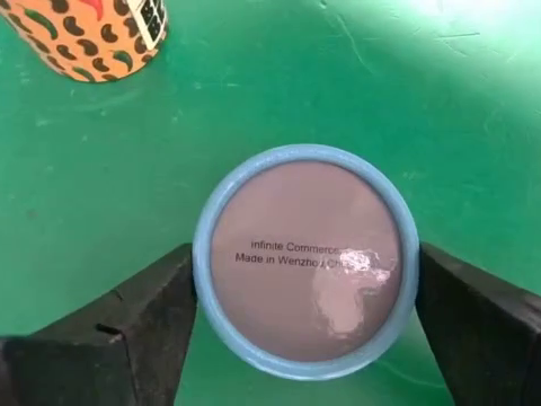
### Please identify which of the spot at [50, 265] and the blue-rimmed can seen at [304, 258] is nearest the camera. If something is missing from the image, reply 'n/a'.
the blue-rimmed can seen at [304, 258]

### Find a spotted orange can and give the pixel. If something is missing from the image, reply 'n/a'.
[91, 35]

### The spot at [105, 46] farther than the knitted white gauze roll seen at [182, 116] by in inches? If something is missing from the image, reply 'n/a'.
n/a

